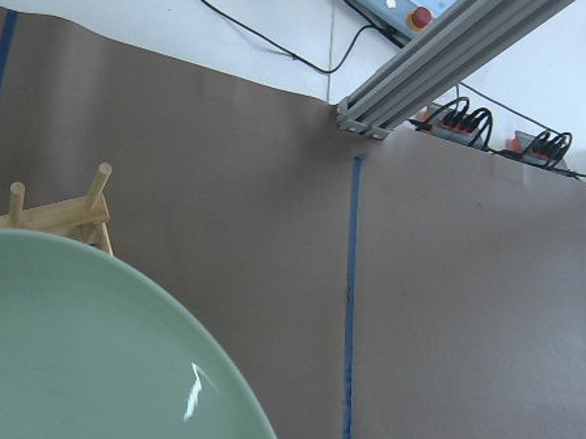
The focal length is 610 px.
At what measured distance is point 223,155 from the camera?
659 mm

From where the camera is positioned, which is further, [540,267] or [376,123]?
[540,267]

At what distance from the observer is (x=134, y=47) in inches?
25.52

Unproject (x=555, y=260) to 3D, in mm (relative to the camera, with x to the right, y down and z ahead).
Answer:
(352, 55, 836)

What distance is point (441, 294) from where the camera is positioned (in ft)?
2.415

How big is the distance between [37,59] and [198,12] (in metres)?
0.280

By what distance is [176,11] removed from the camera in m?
0.805

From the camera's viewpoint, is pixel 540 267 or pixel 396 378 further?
pixel 540 267

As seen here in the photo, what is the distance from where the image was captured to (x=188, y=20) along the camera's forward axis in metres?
0.810

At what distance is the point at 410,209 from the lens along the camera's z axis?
0.750m

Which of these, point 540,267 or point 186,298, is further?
point 540,267

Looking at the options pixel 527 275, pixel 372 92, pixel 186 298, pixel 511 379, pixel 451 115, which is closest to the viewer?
pixel 186 298

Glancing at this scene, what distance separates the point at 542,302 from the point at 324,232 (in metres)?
0.325

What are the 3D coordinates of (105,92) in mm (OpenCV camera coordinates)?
(-191, -130, 620)

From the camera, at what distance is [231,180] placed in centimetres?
65.5

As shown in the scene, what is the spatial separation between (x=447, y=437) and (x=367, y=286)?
19.3cm

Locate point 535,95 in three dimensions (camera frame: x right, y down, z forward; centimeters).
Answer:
(40.7, -20.9, 106.1)

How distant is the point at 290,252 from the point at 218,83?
0.204 metres

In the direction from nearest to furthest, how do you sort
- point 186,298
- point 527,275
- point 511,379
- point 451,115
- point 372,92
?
1. point 186,298
2. point 372,92
3. point 511,379
4. point 527,275
5. point 451,115

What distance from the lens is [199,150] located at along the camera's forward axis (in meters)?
0.648

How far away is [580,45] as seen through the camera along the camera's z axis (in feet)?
3.785

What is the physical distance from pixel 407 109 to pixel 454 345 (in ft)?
0.923

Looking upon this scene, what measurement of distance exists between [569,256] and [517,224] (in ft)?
0.317
